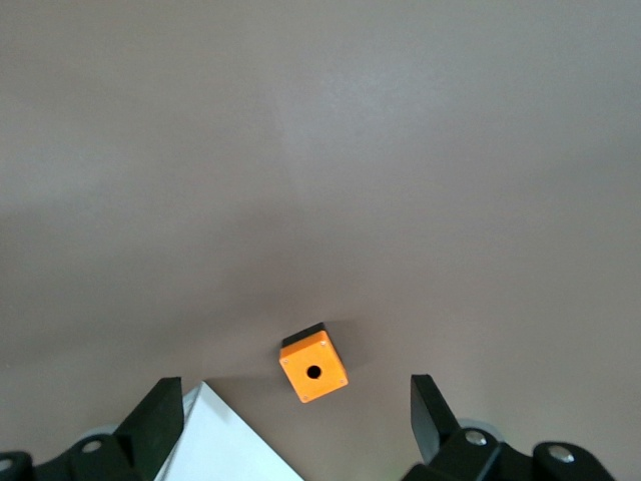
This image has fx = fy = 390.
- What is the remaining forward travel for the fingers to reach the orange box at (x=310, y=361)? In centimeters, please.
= 36.2
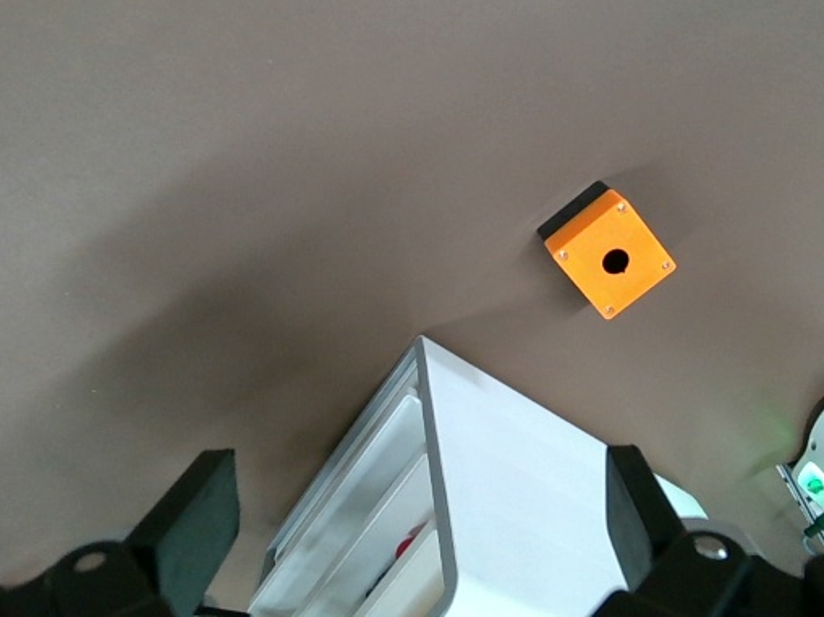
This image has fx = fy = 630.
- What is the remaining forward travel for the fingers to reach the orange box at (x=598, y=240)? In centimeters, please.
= 32.6
